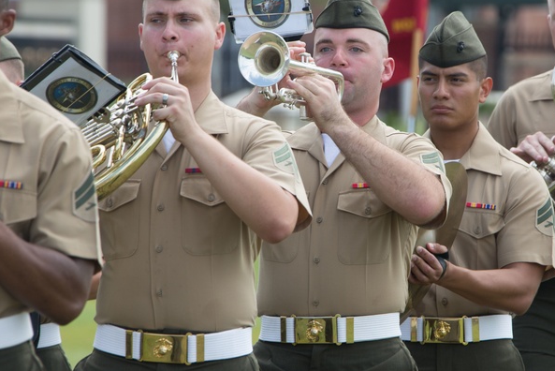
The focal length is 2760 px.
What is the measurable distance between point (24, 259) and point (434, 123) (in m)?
4.04

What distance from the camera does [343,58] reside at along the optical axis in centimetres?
977

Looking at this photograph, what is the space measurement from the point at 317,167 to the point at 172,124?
1697 millimetres

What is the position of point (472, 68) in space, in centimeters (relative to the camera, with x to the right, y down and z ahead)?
(75, -45, 1062)

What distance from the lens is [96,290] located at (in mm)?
9550

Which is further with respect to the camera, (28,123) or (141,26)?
(141,26)

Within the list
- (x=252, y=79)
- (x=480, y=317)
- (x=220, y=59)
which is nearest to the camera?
(x=252, y=79)

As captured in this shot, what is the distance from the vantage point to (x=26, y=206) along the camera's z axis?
23.8ft

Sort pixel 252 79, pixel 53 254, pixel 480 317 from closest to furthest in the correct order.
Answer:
pixel 53 254
pixel 252 79
pixel 480 317

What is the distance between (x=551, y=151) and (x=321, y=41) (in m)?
1.83

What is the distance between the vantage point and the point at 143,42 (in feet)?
30.0

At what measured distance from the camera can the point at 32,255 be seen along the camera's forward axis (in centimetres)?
700

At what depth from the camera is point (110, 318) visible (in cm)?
883

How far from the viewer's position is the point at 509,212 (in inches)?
417

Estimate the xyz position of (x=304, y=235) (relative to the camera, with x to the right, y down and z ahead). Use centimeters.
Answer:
(9, 17, 963)

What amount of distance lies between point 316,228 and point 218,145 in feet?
4.42

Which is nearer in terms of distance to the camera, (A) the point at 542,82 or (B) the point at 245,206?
(B) the point at 245,206

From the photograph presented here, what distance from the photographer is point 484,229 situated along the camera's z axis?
10.6 m

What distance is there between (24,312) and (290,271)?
90.9 inches

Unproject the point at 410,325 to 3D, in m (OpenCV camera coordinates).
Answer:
(0.51, 0.54, 10.56)

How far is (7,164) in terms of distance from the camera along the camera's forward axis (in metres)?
7.23

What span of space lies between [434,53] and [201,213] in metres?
2.11

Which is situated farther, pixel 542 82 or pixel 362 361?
pixel 542 82
